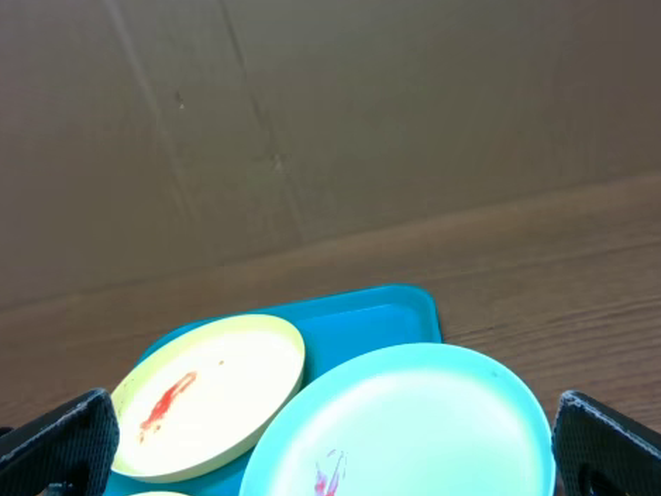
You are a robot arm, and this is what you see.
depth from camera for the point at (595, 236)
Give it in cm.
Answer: Roughly 47.2 centimeters.
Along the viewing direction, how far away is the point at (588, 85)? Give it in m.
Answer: Roughly 0.533 meters.
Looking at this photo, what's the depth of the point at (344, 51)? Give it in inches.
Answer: Roughly 21.7 inches.
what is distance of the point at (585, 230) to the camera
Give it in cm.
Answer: Roughly 48.6 centimeters.
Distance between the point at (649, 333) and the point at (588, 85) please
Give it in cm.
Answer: Roughly 33.1 centimeters.
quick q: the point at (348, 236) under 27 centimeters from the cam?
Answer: No.
